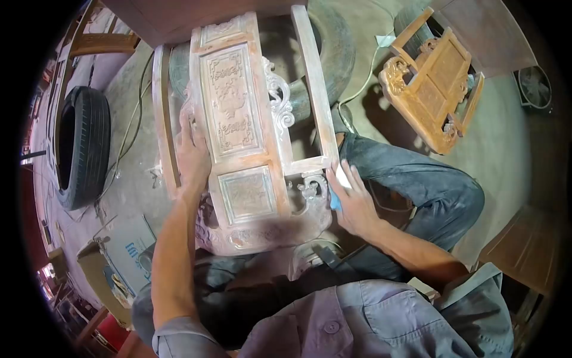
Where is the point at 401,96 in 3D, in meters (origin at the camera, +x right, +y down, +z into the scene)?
(0.293, -0.252, 0.431)

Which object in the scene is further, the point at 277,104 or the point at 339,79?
the point at 339,79

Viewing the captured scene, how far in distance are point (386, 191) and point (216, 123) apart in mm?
586

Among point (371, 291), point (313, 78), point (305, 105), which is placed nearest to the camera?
point (371, 291)

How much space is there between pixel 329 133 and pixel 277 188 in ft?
0.529

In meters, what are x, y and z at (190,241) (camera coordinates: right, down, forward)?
(-0.185, 0.098, 0.255)

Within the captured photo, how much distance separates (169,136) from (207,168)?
150mm

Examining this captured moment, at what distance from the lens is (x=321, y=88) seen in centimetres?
36.1

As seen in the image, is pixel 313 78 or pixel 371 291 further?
pixel 313 78

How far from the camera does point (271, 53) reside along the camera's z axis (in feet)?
1.727

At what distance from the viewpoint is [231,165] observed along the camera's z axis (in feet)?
1.252

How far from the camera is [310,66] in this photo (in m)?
0.342

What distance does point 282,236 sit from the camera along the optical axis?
1.331 feet

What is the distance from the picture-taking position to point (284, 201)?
15.50 inches

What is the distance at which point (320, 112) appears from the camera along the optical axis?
0.373m

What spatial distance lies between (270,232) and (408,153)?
1.292ft

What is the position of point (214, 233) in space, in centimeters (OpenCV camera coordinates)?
(-20.7, 12.1, 39.5)

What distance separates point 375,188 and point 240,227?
0.486 meters

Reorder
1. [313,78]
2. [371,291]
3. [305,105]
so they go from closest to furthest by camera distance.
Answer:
[371,291], [313,78], [305,105]

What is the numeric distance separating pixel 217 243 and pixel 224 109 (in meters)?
0.311

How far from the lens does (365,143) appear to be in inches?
18.09

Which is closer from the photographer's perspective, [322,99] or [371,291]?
[371,291]

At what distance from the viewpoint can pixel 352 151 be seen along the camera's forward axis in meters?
0.475
